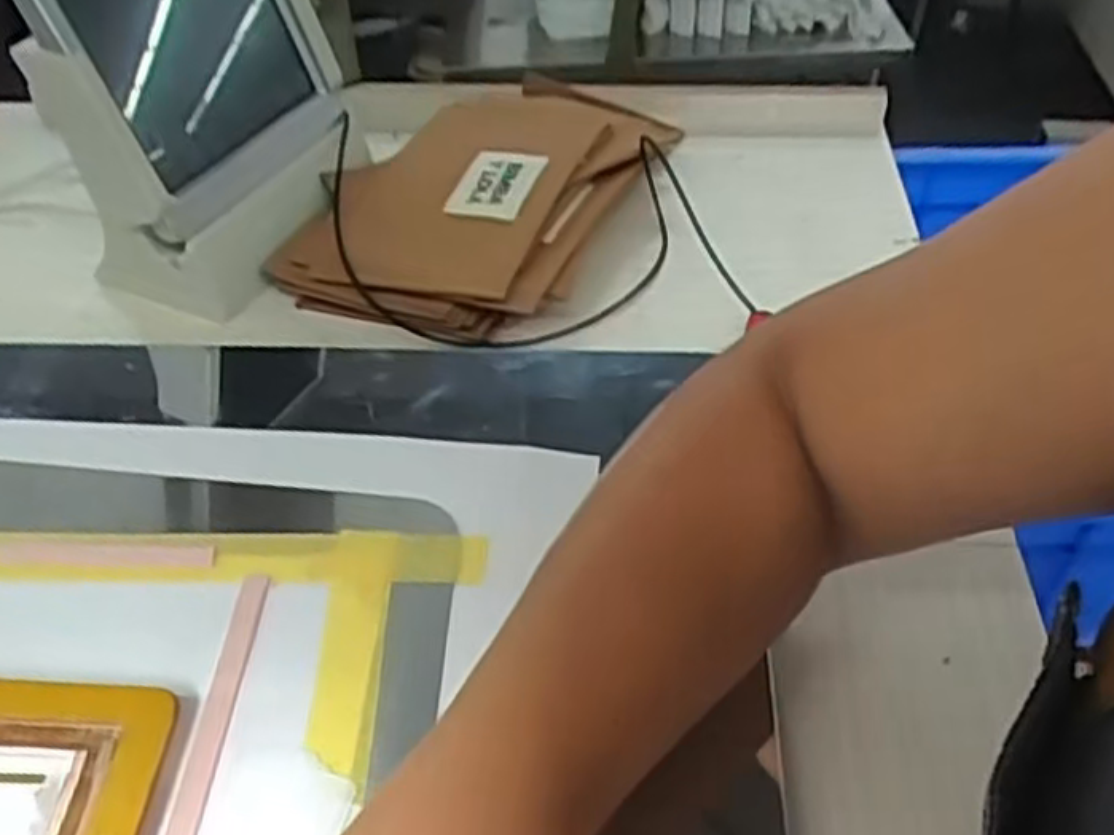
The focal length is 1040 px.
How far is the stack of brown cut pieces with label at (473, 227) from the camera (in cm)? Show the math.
Edge pixels: (266, 276), (679, 133)
Real size ≈ 24.9 cm
Size in pixels = √((679 − 266)² + (276 − 133)²) = 437 px
Distance from the camera = focal length × real size ÷ size in pixels = 1040 × 24.9 ÷ 437 = 59.3 cm
